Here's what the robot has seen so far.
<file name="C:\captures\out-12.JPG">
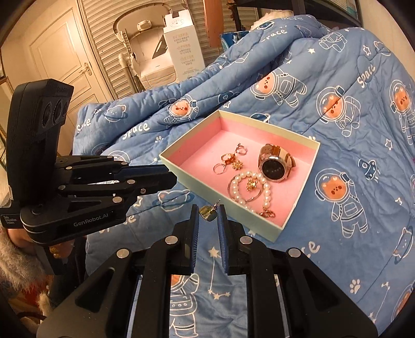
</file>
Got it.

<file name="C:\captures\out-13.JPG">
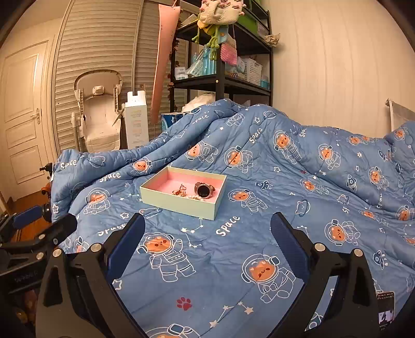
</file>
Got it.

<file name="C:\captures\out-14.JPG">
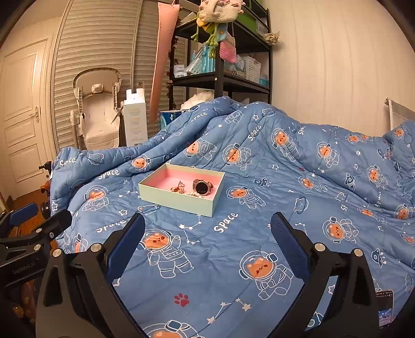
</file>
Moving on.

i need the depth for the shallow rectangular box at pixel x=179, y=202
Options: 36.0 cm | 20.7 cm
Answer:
36.0 cm
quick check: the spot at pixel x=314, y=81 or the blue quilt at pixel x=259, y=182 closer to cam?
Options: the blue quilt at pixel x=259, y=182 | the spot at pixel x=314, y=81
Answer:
the blue quilt at pixel x=259, y=182
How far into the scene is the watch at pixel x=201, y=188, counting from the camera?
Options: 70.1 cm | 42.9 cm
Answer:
42.9 cm
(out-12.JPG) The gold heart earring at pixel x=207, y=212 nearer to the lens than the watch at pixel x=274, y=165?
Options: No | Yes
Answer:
Yes
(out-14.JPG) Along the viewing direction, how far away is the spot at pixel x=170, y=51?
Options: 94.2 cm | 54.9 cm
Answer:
94.2 cm
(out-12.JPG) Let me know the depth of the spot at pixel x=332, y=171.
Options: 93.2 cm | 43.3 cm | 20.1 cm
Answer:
20.1 cm
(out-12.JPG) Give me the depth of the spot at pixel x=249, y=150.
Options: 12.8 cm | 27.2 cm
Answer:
27.2 cm
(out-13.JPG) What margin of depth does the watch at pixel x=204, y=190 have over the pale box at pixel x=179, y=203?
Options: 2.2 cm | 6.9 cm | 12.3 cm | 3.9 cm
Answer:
6.9 cm
